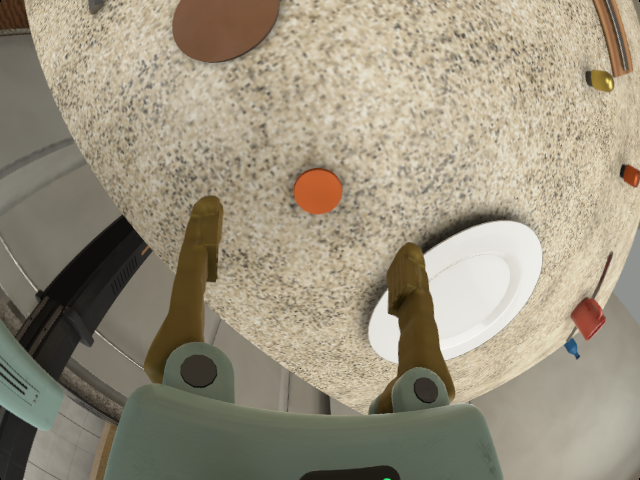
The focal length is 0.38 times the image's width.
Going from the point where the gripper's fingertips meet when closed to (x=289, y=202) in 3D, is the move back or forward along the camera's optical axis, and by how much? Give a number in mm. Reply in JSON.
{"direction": "forward", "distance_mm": 75}

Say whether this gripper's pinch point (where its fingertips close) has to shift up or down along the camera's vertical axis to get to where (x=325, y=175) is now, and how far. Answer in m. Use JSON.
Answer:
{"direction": "up", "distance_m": 0.052}

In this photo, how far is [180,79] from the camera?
145mm

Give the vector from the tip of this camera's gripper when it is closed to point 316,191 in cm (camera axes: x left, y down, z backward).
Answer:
(-0.2, -4.1, -6.2)

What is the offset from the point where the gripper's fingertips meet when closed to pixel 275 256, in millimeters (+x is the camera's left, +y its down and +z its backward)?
(41, 17, -106)

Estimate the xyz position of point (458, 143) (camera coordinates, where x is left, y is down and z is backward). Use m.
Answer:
(-0.126, -0.088, -0.181)

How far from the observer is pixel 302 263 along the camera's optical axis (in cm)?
24.7

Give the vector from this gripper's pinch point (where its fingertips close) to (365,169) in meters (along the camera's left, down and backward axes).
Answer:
(-0.043, -0.060, -0.060)

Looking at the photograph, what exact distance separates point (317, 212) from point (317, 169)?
3.8 cm

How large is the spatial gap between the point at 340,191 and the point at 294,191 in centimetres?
3.8

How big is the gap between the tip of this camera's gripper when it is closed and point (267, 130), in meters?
0.104

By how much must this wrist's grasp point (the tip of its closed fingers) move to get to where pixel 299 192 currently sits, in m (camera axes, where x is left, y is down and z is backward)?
(0.012, -0.040, -0.062)

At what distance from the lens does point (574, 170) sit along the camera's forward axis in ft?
0.601

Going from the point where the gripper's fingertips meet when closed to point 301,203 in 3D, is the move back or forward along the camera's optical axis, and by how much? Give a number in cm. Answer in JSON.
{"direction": "forward", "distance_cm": 6.7}

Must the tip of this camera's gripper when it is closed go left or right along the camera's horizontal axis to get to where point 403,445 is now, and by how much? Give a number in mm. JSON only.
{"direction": "right", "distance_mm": 21}

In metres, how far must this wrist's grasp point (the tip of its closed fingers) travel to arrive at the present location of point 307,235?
0.094

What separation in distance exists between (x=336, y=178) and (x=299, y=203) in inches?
1.50

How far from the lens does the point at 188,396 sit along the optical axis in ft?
0.111

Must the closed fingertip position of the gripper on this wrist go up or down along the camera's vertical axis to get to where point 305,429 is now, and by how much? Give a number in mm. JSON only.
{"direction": "down", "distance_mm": 34}

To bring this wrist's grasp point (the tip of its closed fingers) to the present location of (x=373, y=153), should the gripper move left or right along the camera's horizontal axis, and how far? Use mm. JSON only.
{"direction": "right", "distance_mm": 49}
